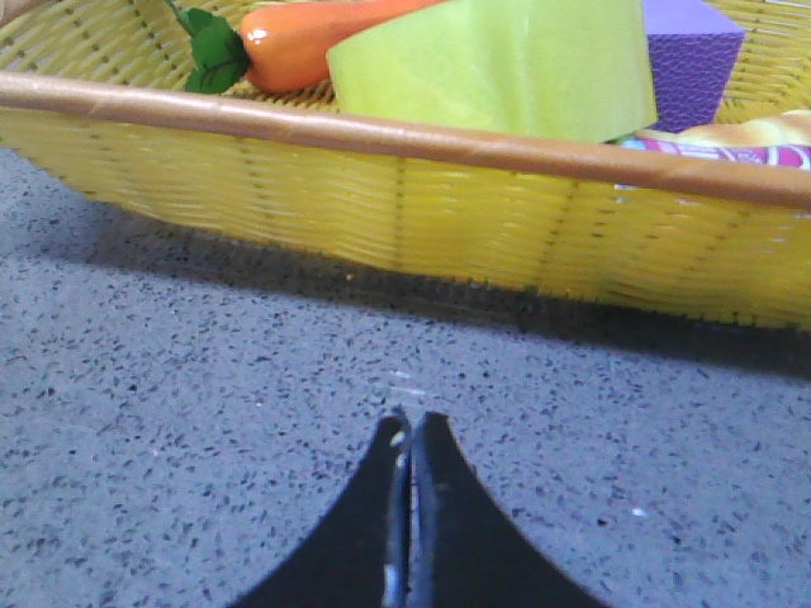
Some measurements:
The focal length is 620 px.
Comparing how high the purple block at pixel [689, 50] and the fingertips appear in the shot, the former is higher.
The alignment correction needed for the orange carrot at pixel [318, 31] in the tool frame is 4 cm to the left and 8 cm up.
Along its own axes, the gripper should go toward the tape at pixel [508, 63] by 3 cm to the right and 7 cm up.
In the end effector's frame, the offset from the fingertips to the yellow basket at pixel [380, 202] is 1 cm to the left, 3 cm up and 8 cm forward.
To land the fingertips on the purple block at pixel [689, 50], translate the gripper 13 cm to the right, 7 cm up and 20 cm forward.
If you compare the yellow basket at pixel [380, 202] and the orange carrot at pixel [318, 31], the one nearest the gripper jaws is the yellow basket.
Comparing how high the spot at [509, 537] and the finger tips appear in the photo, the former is lower.
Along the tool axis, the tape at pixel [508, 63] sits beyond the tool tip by 9 cm.
